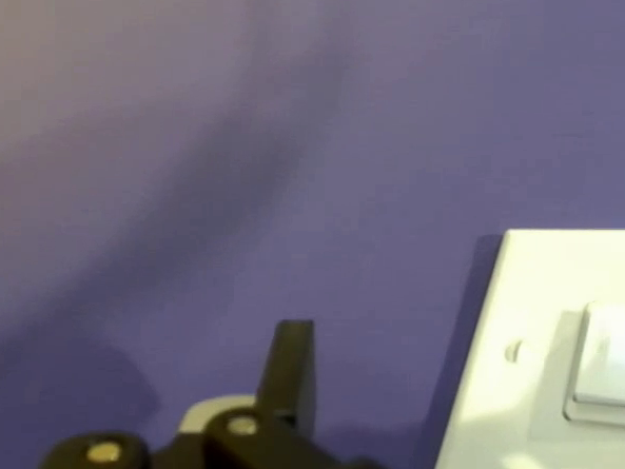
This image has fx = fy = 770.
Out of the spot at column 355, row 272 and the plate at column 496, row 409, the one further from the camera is the spot at column 355, row 272.
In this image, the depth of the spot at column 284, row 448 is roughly 109 mm.
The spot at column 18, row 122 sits 466 mm from the camera.
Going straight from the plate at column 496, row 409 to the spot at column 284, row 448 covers 90 mm.
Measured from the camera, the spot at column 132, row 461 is 107 mm away.
